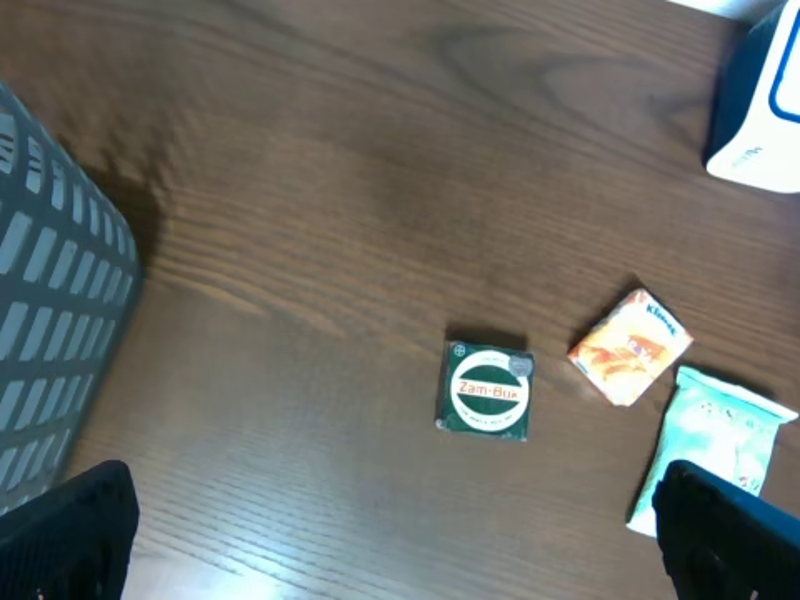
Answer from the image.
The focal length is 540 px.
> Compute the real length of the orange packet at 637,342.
7.6 cm
